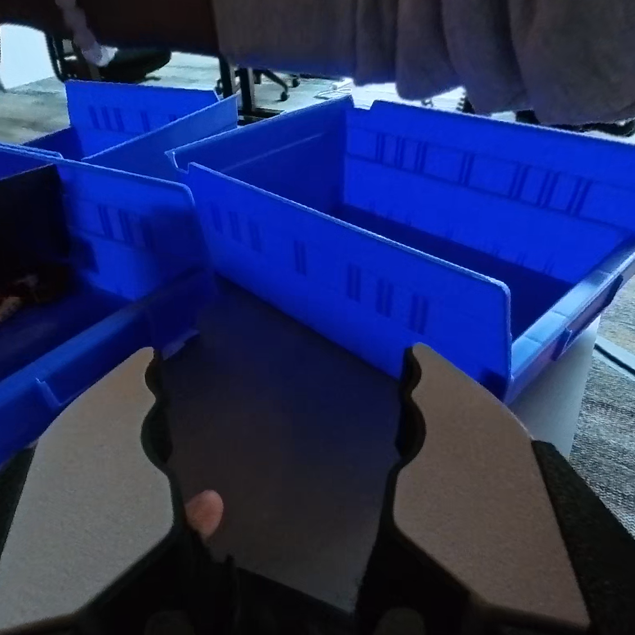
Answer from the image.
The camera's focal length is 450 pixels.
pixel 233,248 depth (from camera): 36cm
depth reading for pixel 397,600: 7cm
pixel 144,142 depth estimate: 40cm
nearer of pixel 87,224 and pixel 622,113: pixel 622,113
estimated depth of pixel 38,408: 23cm
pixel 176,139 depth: 44cm
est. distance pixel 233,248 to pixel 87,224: 12cm
